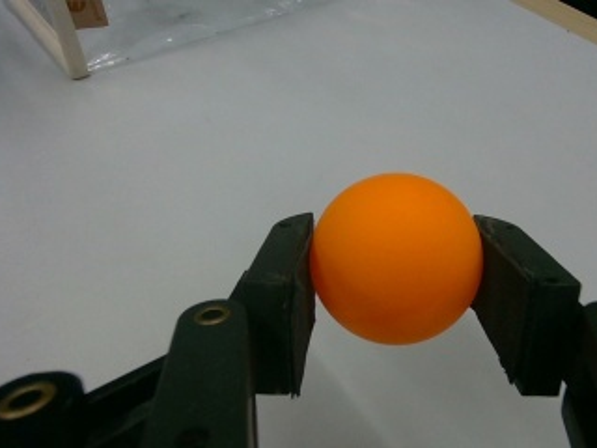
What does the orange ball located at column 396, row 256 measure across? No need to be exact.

3 cm.

